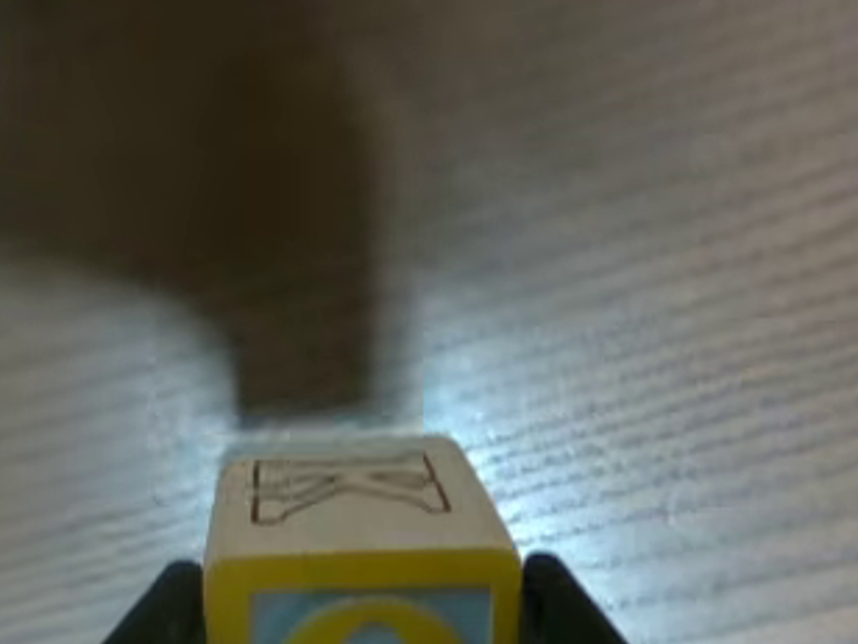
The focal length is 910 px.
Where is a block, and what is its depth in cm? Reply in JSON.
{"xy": [363, 558], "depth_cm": 7.7}
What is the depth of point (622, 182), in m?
0.13
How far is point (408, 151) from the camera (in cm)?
12.7
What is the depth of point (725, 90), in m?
0.13
